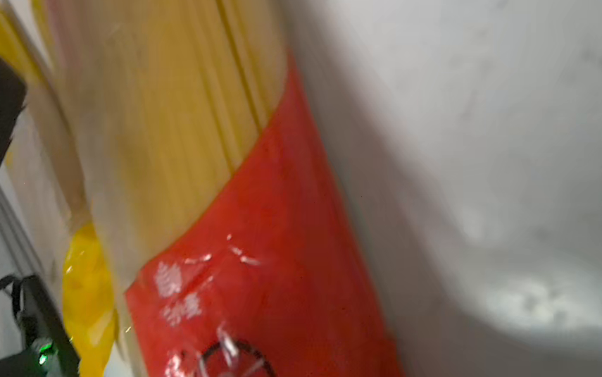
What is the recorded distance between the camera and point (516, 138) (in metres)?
0.086

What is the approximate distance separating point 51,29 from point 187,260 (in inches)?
3.68

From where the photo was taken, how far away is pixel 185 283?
11.0 centimetres

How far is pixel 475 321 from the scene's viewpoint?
10.0cm

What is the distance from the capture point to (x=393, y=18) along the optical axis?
3.89 inches

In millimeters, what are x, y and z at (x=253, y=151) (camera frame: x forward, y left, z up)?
(105, 11, 8)

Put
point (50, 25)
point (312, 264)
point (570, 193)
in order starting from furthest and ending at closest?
point (50, 25) > point (312, 264) > point (570, 193)

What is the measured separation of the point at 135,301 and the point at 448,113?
0.087 m

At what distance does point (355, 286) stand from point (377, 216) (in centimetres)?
1.6

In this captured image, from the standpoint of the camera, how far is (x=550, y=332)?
0.089 metres

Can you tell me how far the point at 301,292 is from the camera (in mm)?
101

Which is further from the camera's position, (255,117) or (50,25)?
(50,25)

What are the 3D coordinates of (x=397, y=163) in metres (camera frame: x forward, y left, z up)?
(0.106, -0.021, 0.006)

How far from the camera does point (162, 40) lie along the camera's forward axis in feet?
0.371

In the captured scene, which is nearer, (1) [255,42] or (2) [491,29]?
(2) [491,29]

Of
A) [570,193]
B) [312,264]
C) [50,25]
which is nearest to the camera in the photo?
[570,193]

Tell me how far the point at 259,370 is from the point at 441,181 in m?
0.052

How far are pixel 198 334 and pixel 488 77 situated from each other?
0.077 meters

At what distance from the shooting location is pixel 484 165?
0.300 ft

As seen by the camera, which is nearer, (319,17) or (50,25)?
(319,17)

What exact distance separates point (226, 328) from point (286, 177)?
0.107 ft

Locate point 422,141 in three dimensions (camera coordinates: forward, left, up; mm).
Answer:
(100, -25, 9)

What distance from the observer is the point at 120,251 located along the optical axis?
0.129 m
